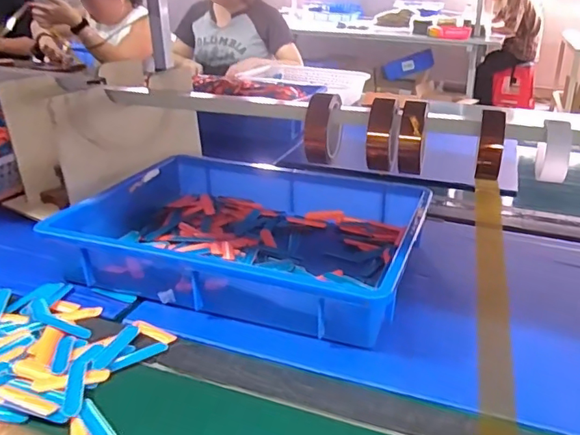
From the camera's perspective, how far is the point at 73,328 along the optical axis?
0.592 meters

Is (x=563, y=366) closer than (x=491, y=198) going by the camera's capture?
Yes

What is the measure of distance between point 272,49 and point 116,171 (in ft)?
4.020

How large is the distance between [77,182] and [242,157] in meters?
0.325

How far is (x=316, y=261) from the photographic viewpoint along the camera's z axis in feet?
2.309

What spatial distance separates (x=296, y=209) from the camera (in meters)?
0.820

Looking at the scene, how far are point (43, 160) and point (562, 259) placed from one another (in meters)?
0.818

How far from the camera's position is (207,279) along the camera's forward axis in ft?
2.017

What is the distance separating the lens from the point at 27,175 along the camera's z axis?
2.901 ft

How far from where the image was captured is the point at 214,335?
0.590 meters

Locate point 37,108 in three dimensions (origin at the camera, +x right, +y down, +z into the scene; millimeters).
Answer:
(-388, -173, 853)

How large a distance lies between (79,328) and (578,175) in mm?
908

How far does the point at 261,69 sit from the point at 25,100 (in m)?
0.987

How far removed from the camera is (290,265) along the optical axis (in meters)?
0.683

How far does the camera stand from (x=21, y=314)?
2.029 ft

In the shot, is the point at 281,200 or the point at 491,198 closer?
the point at 491,198

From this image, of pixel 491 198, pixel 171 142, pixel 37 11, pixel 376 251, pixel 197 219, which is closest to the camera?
pixel 491 198

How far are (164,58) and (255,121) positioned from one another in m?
0.589

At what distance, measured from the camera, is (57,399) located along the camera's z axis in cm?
50.5

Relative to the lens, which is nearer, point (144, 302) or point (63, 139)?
point (144, 302)

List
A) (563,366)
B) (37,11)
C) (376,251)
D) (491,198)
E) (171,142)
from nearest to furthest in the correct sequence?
(563,366), (491,198), (376,251), (171,142), (37,11)

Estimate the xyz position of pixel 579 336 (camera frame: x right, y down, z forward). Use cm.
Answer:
(32.5, 13.4, 54.9)

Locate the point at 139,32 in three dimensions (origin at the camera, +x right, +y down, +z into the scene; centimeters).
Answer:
(-60.0, -75.4, 213.7)
